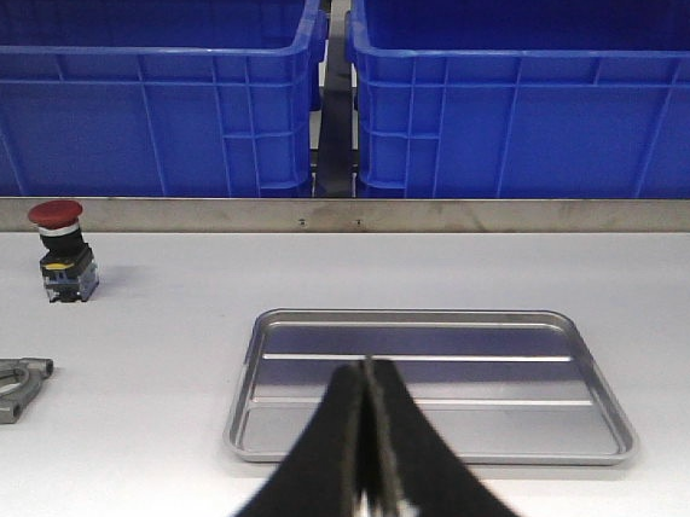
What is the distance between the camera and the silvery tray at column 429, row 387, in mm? 378 mm
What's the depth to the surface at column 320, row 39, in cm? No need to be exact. 56 cm
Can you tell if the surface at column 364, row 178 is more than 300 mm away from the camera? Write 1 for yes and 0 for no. 1
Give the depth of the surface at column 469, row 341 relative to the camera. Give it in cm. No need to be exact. 41 cm
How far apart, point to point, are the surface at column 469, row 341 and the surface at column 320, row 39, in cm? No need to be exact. 32 cm
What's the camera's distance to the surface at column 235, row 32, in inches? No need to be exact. 29 in
